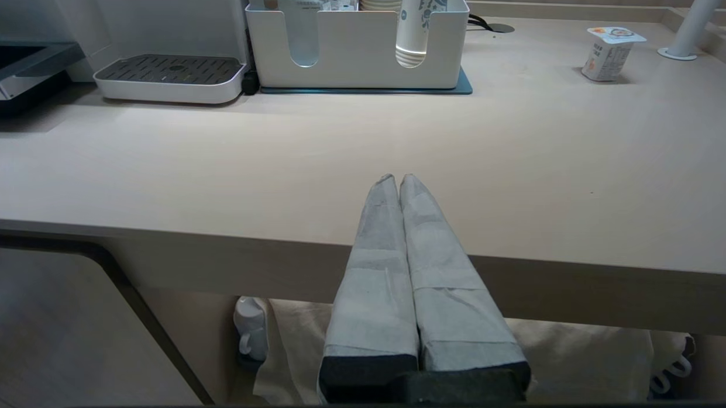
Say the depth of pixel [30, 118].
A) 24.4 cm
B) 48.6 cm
B)
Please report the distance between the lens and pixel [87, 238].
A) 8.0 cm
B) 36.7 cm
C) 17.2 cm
B)
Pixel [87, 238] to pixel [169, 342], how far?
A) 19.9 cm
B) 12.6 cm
A)
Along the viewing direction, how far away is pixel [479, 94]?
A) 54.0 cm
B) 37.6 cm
A)
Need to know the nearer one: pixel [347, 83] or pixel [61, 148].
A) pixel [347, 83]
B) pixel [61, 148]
B)
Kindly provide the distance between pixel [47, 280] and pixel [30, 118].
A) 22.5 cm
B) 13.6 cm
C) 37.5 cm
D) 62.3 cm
A)
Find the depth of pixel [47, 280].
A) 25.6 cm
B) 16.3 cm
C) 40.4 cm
C)
